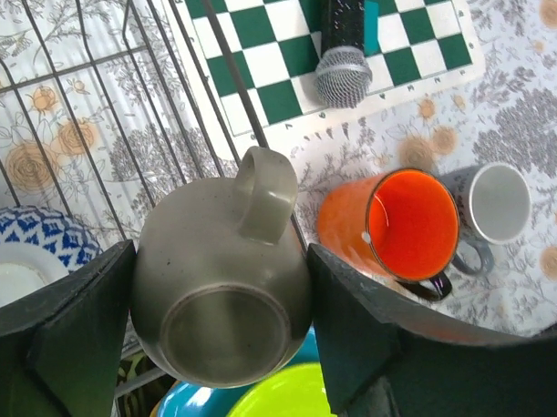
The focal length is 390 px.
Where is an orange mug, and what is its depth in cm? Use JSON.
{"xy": [387, 221], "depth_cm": 38.3}
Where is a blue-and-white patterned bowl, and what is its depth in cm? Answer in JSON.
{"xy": [22, 246], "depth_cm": 24.0}
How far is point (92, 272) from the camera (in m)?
0.109
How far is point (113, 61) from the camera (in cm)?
33.1
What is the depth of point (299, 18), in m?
0.379
